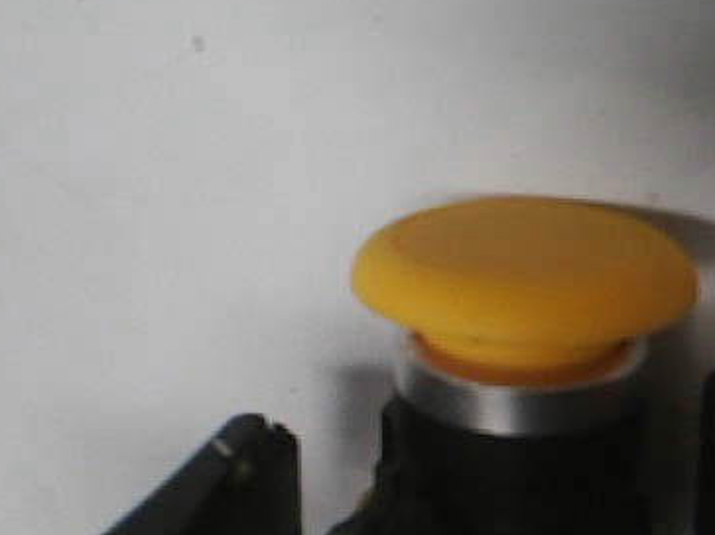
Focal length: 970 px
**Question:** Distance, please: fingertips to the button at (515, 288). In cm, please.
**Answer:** 3.3

